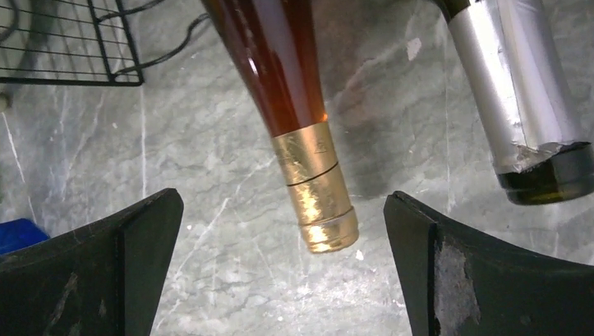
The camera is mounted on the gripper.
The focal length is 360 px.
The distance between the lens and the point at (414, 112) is 19 cm.
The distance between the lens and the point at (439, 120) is 19 cm.
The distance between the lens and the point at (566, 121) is 11 cm.
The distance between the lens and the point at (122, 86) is 26 cm.
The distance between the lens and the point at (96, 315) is 9 cm.
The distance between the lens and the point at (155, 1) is 25 cm.
